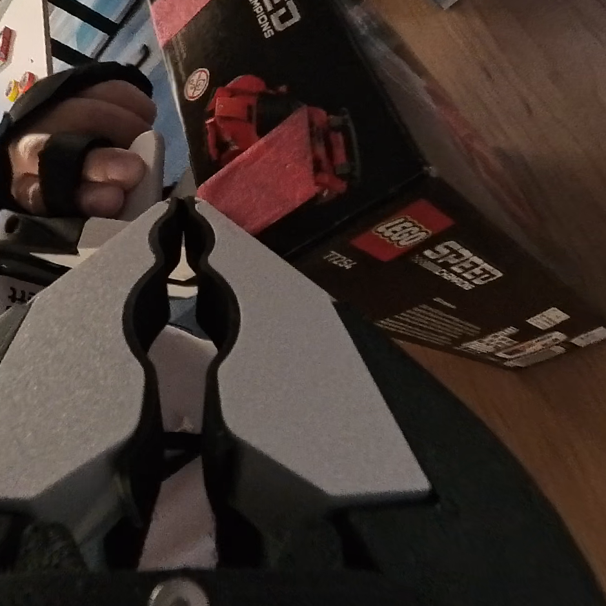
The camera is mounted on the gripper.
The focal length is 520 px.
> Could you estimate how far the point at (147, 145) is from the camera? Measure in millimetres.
About 197 mm.
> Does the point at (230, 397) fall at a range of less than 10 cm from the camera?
Yes.
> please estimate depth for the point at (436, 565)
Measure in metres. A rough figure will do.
About 0.07 m.
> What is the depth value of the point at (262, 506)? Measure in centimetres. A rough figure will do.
About 7 cm.
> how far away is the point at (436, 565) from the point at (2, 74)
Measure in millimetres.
About 2881 mm.
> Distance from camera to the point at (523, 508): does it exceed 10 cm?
No.
